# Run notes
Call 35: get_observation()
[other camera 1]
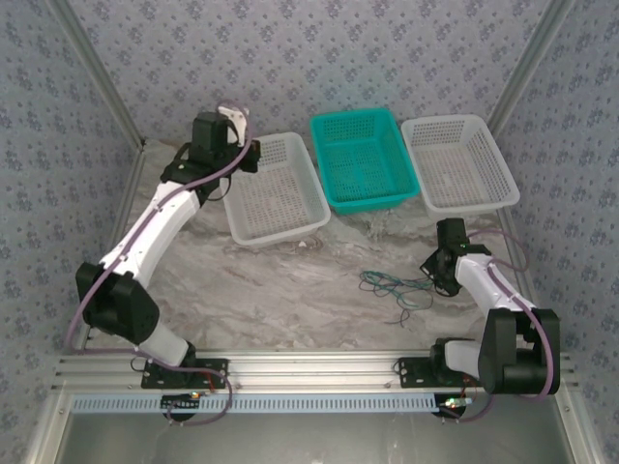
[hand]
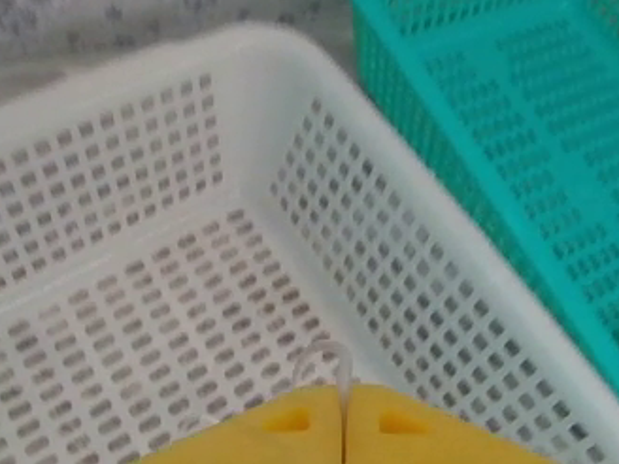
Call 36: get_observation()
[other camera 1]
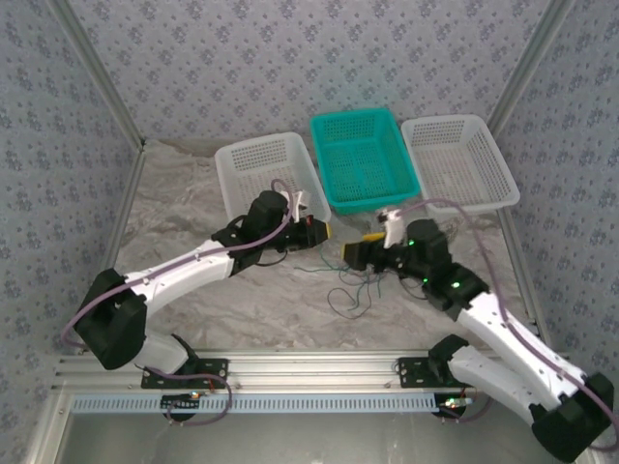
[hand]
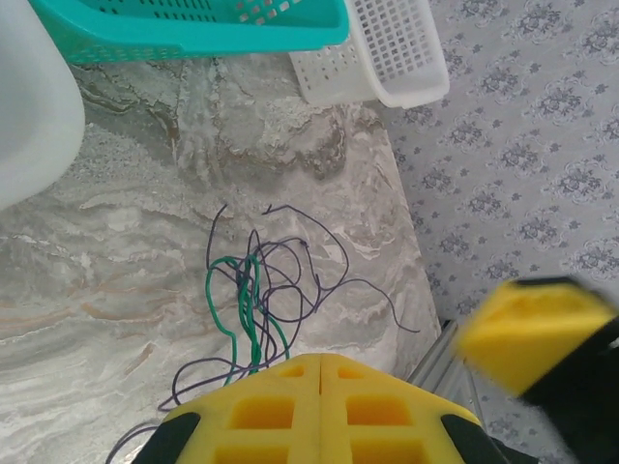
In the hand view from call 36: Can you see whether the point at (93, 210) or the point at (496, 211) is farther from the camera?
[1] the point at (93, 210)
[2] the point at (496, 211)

2

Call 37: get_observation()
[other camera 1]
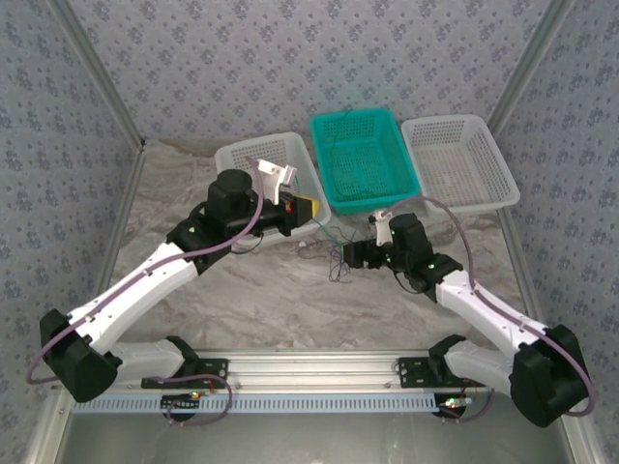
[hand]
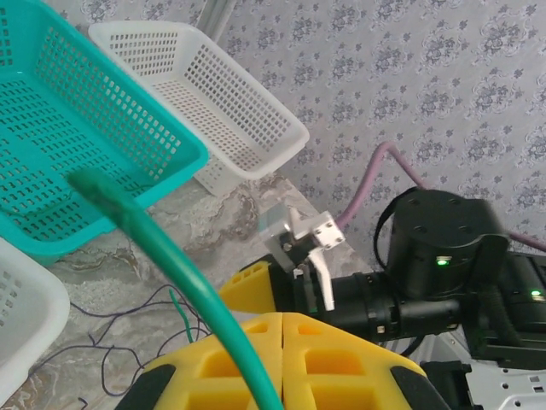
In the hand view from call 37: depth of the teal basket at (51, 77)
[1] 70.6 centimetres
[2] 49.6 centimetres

2

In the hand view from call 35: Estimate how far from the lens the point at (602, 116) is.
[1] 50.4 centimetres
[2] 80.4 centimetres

1

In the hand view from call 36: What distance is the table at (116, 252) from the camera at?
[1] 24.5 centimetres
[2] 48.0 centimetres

1

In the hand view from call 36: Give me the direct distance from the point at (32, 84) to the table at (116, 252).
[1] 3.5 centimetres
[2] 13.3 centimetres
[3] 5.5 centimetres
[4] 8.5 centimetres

2

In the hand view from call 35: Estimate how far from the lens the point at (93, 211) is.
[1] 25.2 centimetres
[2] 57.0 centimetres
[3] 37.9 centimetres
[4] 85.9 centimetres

3

